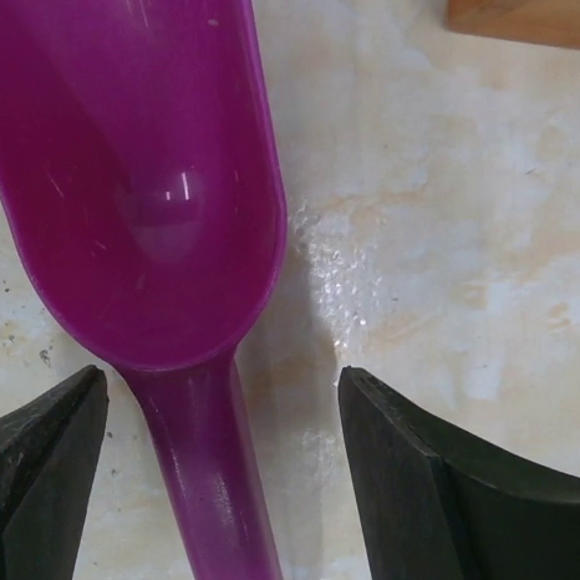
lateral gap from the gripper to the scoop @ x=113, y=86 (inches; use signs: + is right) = -1
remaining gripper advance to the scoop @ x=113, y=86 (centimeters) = 3
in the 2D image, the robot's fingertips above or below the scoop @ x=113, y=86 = below
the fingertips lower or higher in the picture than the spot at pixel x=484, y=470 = higher
